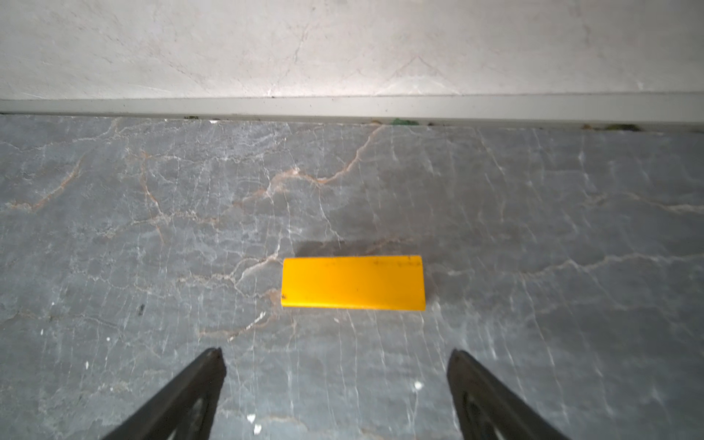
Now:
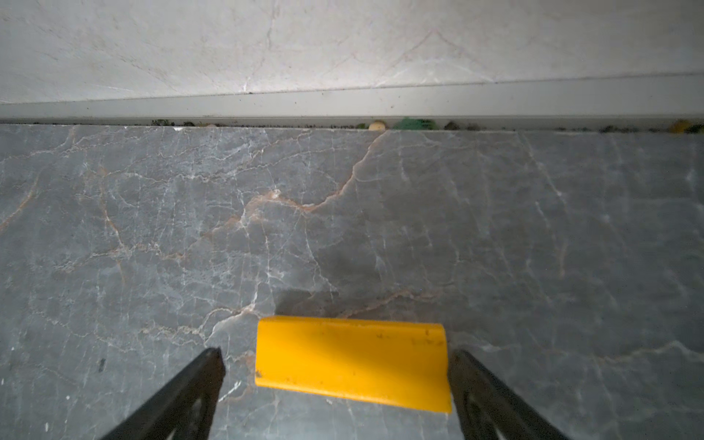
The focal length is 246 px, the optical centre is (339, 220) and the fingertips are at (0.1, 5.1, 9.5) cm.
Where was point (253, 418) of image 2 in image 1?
[275, 339]
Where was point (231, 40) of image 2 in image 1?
[266, 55]
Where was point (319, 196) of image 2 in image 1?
[330, 172]
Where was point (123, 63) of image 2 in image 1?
[169, 68]
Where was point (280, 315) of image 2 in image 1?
[300, 257]
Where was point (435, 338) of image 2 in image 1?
[414, 261]
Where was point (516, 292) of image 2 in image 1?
[471, 234]
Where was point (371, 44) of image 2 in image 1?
[372, 63]
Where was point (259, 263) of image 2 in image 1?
[282, 223]
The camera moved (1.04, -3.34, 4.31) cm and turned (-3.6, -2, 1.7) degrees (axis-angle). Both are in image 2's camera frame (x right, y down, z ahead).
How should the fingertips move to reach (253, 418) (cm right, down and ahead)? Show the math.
In image 1: (275, 339)
Lens distortion: small
With the camera's turn undone = (275, 339) rotated by (3.6, 2, -1.7) degrees = (289, 321)
Disparity in y = 321 − 418 = -97 px
Pixels from centre = 321 − 220 = 101 px
Depth = (focal length × move down − pixels from centre × move ahead) ÷ disparity = (246 × (-3.34) − 101 × 4.31) ÷ (-97) = (-821.64 − 435.31) ÷ (-97) = -1256.95 ÷ (-97) = 13.0 cm
Right of the camera ≈ -4.6 cm
Down from the camera ≈ 9.8 cm
From the fingertips = (right, down, depth) − fingertips = (-4.6, 9.8, 13.0) − (0.1, 5.1, 9.5) = (-4.7, 4.7, 3.5) cm
Between the fingers? no
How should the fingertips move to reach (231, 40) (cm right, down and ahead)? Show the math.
In image 1: (266, 55)
Lens distortion: small
With the camera's turn undone = (266, 55) rotated by (3.6, 2, -1.7) degrees = (267, 36)
Disparity in x = 267 − 231 = 36 px
Pixels from centre = 267 − 339 = -72 px
Depth = (focal length × move right − pixels from centre × move ahead) ÷ disparity = (246 × 1.04 − (-72) × 4.31) ÷ 36 = (255.84 − (-310.32)) ÷ 36 = 566.16 ÷ 36 = 15.7 cm
Right of the camera ≈ -6.9 cm
Down from the camera ≈ -10.7 cm
From the fingertips = (right, down, depth) − fingertips = (-6.9, -10.7, 15.7) − (0.1, 5.1, 9.5) = (-7.0, -15.8, 6.2) cm
Between the fingers? no
